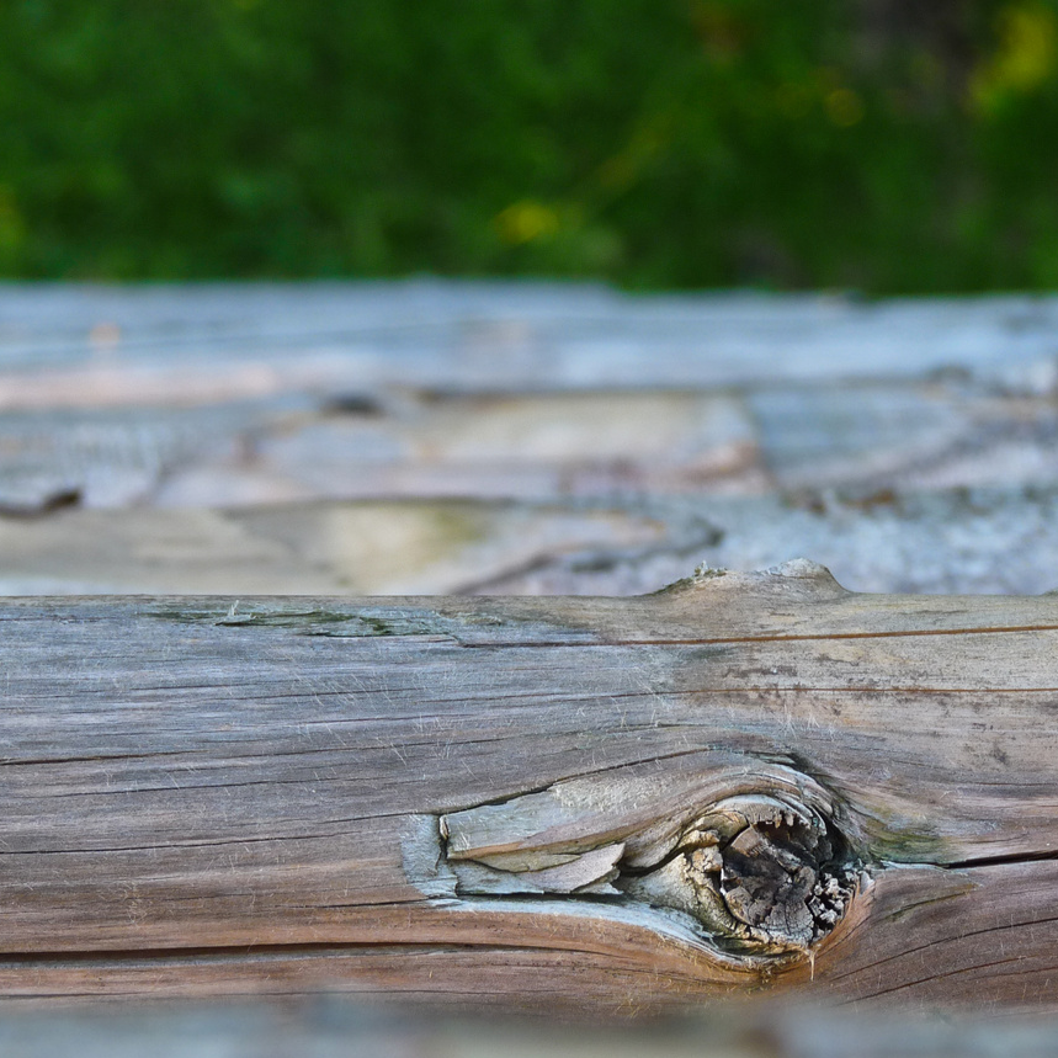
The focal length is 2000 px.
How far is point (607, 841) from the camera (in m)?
0.440
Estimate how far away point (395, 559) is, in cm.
55.4
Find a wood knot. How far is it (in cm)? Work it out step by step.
Pixel: (665, 854)
Endpoints: (407, 857), (865, 865)
Size in pixels = √((865 - 407)² + (865 - 857)²) = 458 px
True size ≈ 10.0 cm
Distance from the camera = focal length · true size / size in pixels = 2000 · 10.0 / 458 = 43.7 cm
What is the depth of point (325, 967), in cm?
44.2
